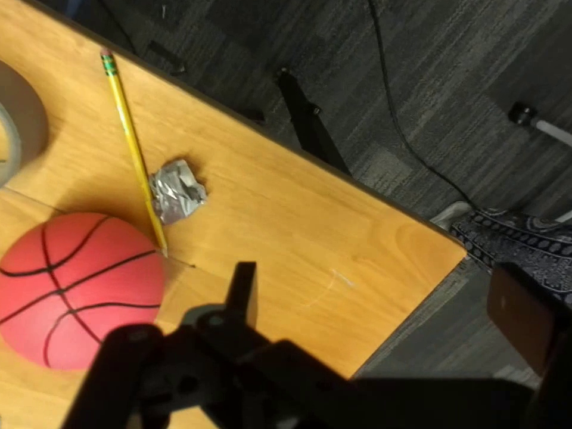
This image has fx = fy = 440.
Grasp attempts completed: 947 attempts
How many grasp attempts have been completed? 947 attempts
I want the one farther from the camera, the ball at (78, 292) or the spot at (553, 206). The more distant is the spot at (553, 206).
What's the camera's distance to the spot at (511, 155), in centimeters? Roughly 152.4 cm.
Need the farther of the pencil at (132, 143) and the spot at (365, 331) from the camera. Farther: the spot at (365, 331)
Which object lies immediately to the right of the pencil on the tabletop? A crumpled piece of silver foil lies immediately to the right of the pencil.
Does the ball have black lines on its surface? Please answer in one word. Yes
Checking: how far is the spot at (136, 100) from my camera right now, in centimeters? 32.9 cm, roughly.
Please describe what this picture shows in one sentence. The picture shows a wooden table above a dark carpeted floor, holding a red ball with black lines, a yellow pencil, a crumpled piece of silver foil and part of a grey roll, with dark gripper parts in the foreground.
